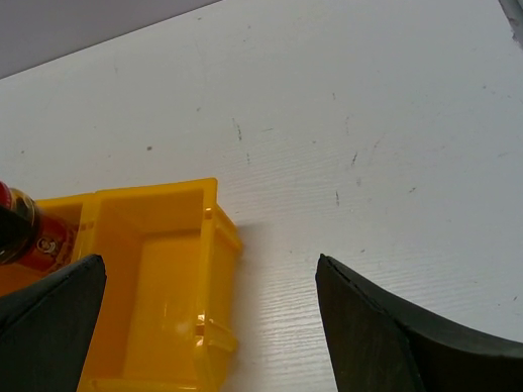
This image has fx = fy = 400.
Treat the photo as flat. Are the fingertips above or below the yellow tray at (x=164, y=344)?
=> The fingertips appear above the yellow tray at (x=164, y=344) in the photo.
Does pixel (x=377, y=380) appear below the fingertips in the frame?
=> Yes.
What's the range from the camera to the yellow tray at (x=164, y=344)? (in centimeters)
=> It's about 36.1 centimeters away.
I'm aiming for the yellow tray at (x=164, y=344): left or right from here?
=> I'm going with left.
